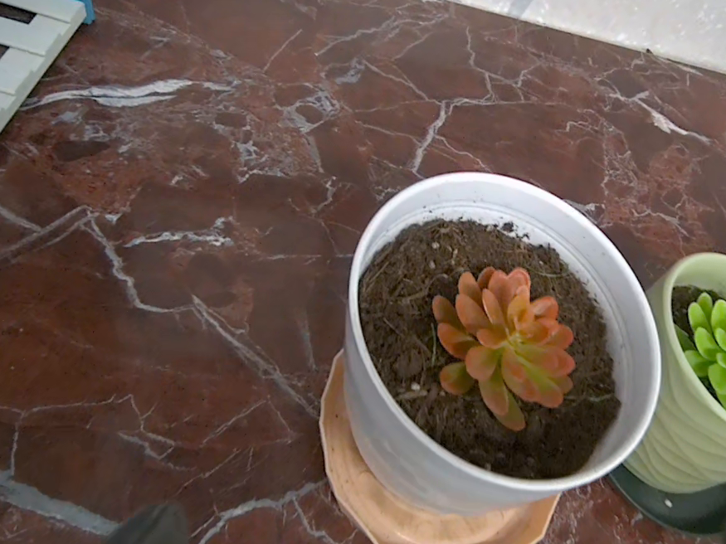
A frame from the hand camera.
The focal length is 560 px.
**Question:** How far off is the surface at (x=601, y=33) from the surface at (x=267, y=357)?
[a] 31.9 centimetres
[b] 49.7 centimetres
**Answer:** b

**Question:** When you look at this picture and think about how far things are from the camera, which would you say is nearer, the surface at (x=3, y=438) or the surface at (x=36, y=17)?
[a] the surface at (x=36, y=17)
[b] the surface at (x=3, y=438)
**Answer:** b

**Question:** Checking: how far is the surface at (x=89, y=513) from my camera right now?
[a] 27.2 centimetres
[b] 58.1 centimetres
**Answer:** a

**Question:** How far do you reckon the surface at (x=115, y=91) is from the surface at (x=613, y=483)?
[a] 6.2 centimetres
[b] 11.3 centimetres
[c] 38.0 centimetres
[d] 20.7 centimetres
**Answer:** c

**Question:** What's the camera depth reading for the surface at (x=115, y=91)?
[a] 11.7 centimetres
[b] 21.2 centimetres
[c] 69.1 centimetres
[d] 38.3 centimetres
**Answer:** d

**Question:** Find the depth of the surface at (x=601, y=33).
[a] 123.7 centimetres
[b] 57.0 centimetres
**Answer:** b

**Question:** Under 50 centimetres from the camera, the surface at (x=267, y=357)?
[a] No
[b] Yes
**Answer:** b

